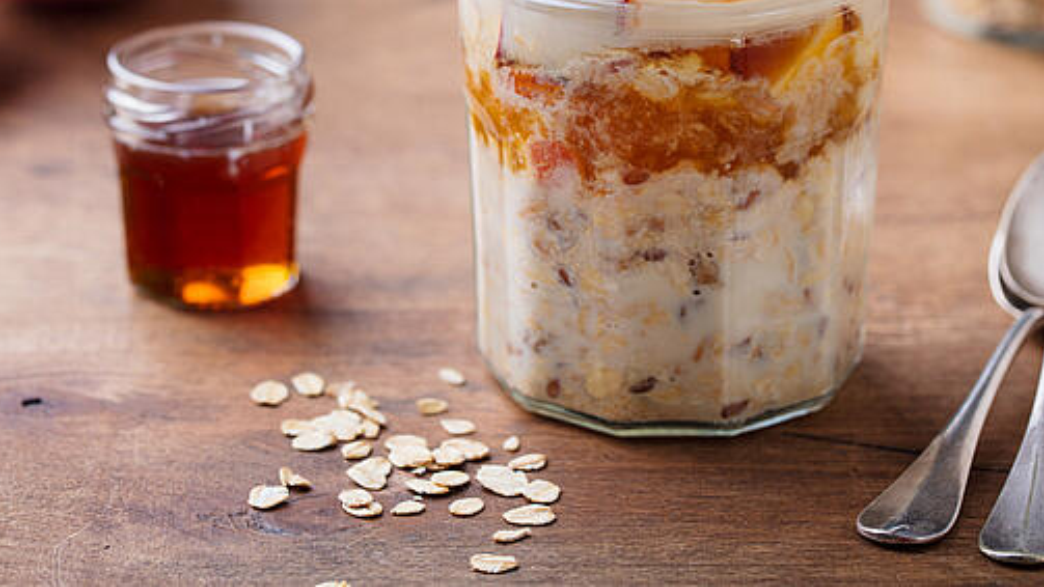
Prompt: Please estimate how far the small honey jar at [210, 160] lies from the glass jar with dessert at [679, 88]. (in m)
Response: 0.114 m

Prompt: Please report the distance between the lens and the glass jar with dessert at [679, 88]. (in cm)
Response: 49.6 cm

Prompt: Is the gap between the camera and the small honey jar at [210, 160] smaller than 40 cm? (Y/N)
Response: N

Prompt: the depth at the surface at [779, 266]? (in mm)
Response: 515 mm

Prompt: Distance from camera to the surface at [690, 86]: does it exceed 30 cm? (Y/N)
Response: Y

